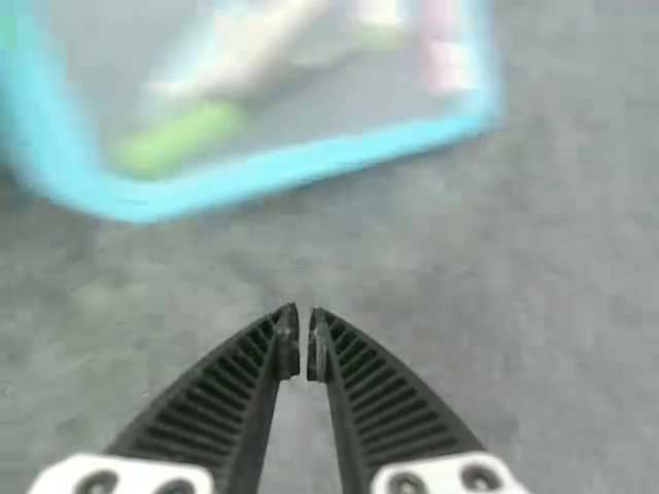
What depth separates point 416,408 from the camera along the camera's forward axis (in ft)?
0.30

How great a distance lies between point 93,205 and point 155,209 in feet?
0.08

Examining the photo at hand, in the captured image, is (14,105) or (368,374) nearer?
(368,374)

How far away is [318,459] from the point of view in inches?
8.92

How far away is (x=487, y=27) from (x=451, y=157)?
0.08 meters

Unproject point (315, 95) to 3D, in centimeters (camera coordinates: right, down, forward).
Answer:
(-1.2, -7.4, 22.7)

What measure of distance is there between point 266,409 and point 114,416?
0.439ft

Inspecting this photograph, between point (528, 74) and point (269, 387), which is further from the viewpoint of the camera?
point (528, 74)

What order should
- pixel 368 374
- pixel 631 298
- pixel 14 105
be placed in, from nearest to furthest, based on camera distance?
pixel 368 374, pixel 14 105, pixel 631 298

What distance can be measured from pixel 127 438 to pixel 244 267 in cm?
13.9

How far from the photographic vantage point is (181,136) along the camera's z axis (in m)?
0.21

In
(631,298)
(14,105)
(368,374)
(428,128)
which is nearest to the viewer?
(368,374)

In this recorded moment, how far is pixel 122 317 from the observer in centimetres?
20.3

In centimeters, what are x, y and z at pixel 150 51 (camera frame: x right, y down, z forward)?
(-8.4, -8.7, 20.7)

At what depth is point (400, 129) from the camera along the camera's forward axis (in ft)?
0.79

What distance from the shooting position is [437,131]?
24.6 centimetres

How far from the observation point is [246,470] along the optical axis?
0.280 ft

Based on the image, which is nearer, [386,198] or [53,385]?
[53,385]

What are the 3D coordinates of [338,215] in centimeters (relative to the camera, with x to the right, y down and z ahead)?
(-0.1, -1.6, 23.0)

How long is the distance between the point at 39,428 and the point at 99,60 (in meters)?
0.16

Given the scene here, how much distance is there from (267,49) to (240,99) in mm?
28

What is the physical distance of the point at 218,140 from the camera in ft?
0.70

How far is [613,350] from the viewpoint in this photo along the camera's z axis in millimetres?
276
